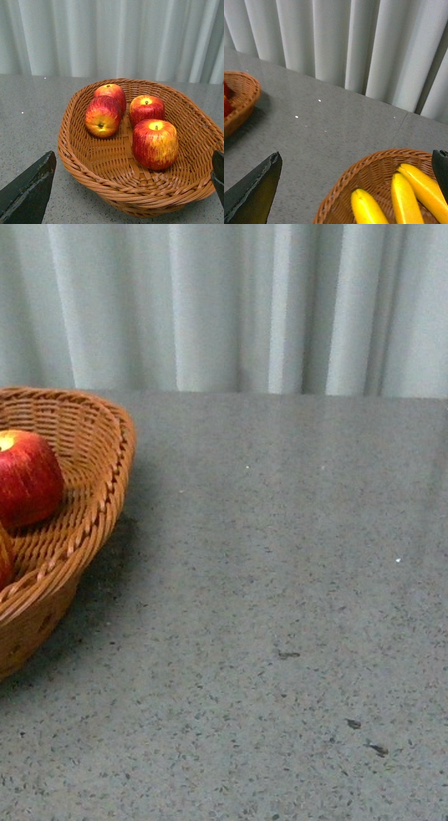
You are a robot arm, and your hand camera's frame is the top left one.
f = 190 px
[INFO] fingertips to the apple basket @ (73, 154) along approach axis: 90 mm
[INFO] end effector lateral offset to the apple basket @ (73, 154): 57 mm left
